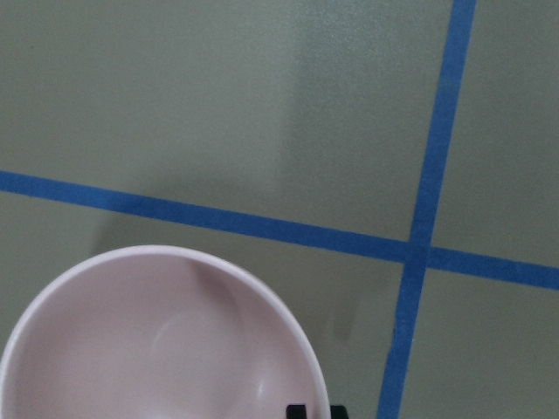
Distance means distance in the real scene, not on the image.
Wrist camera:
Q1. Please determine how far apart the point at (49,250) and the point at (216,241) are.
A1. As the crow flies, the point at (49,250) to the point at (216,241) is 9 centimeters.

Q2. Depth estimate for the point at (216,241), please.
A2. The point at (216,241) appears at a camera distance of 20 centimeters.

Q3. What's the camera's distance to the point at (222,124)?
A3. The range from the camera to the point at (222,124) is 19 centimeters.

